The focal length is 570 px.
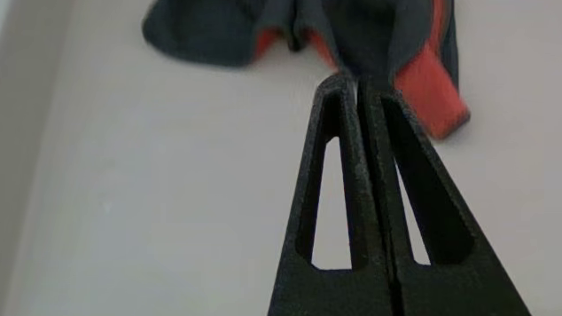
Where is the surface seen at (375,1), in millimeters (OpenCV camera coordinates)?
(53, -88, 313)

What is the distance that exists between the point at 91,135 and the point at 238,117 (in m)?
0.080

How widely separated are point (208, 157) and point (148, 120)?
1.66 inches

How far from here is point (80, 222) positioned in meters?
0.295

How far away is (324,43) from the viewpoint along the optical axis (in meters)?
0.305

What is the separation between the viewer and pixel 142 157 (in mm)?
307

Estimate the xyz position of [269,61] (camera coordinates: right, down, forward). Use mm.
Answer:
(-6, -56, 328)

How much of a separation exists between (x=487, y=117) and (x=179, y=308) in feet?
0.606

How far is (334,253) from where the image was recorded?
27.7 centimetres

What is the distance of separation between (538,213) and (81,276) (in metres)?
0.224

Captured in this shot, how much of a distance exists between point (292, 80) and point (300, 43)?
0.071 ft

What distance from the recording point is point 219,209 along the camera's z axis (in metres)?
0.291

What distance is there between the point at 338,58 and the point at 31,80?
0.164 m

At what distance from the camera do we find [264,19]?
0.306m

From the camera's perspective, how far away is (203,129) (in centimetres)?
31.2

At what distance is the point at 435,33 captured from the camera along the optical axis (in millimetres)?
309

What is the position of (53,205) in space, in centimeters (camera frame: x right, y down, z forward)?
(-11.5, 2.4, 30.1)

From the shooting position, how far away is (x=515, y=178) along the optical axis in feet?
0.932
